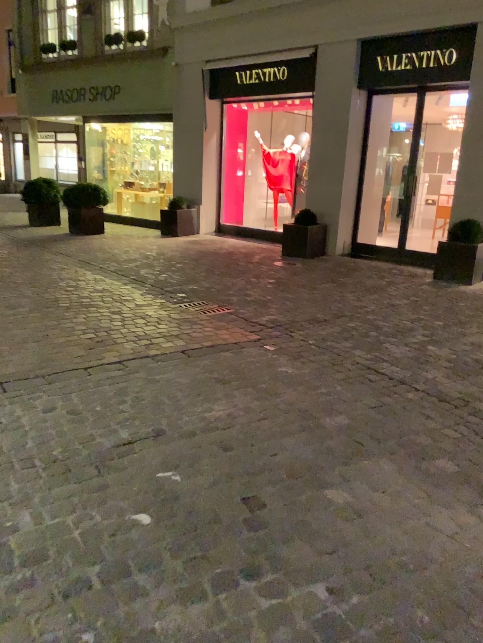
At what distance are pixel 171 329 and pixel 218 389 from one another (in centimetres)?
128

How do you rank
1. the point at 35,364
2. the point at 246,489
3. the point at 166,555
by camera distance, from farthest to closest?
the point at 35,364, the point at 246,489, the point at 166,555

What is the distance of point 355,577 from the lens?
1.69 metres

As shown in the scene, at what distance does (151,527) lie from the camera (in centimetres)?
189

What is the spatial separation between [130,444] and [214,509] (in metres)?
0.62

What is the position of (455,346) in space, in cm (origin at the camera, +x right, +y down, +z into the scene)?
(170, 26, 422)

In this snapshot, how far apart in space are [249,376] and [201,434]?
2.73 ft

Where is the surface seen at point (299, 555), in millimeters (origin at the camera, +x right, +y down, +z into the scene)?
(197, 807, 1783)

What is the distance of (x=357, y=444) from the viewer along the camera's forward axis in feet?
8.43

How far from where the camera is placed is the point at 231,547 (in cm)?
181

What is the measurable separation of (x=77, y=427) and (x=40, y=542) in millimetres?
853

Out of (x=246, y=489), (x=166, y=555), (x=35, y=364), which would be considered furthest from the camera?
(x=35, y=364)

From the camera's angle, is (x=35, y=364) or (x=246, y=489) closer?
(x=246, y=489)

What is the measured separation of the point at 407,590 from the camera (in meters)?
1.65

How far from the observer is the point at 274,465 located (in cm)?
234

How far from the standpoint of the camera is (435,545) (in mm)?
1877

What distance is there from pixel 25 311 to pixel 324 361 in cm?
260

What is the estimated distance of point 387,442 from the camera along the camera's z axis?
8.60 ft

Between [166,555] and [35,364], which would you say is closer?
[166,555]

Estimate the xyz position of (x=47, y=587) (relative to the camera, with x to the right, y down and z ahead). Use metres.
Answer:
(-0.58, 0.82, 1.60)

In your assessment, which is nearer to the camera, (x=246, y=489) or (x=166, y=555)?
(x=166, y=555)

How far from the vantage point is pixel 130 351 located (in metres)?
3.73

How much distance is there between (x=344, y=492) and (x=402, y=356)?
77.9 inches
